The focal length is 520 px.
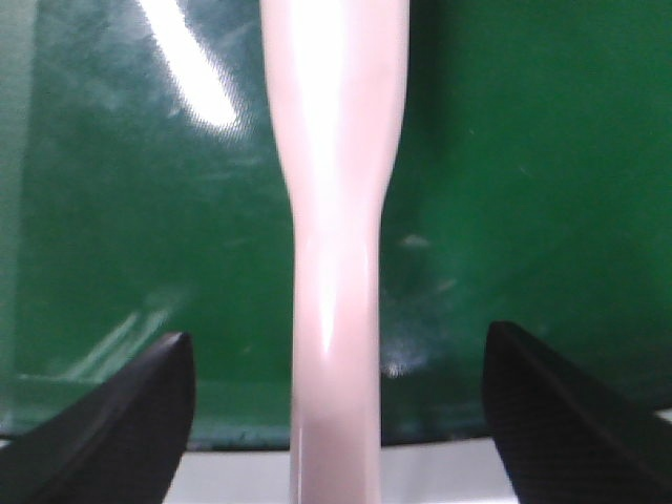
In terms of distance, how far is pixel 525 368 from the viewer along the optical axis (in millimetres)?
97

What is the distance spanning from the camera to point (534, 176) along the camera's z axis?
0.647 feet

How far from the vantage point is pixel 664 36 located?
7.31 inches

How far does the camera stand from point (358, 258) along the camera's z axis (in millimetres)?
142

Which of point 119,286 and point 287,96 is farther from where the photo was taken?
point 119,286

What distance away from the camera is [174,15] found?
0.617 ft

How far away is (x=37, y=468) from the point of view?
0.219 feet

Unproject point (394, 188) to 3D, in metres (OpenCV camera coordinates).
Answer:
(0.023, -0.018, 0.202)

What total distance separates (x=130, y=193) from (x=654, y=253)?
0.680 ft

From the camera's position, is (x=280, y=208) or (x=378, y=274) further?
(x=280, y=208)

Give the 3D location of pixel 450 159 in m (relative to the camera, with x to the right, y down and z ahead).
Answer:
(0.043, -0.028, 0.196)

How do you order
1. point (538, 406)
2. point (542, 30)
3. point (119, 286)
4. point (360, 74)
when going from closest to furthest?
point (538, 406) < point (360, 74) < point (542, 30) < point (119, 286)

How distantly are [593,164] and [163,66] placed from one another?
0.165m

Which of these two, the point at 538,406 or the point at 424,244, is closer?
the point at 538,406

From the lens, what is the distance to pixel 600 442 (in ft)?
0.240

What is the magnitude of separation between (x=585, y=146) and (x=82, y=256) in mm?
201

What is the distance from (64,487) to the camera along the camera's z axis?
65 millimetres

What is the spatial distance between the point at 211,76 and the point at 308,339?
0.108 meters

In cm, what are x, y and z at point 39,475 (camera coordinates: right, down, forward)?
(-3.7, 3.0, 6.5)

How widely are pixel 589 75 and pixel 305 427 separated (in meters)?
0.157

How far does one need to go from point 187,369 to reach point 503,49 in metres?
0.152

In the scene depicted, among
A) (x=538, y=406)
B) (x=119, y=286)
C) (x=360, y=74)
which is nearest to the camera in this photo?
(x=538, y=406)

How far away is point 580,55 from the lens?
0.189m
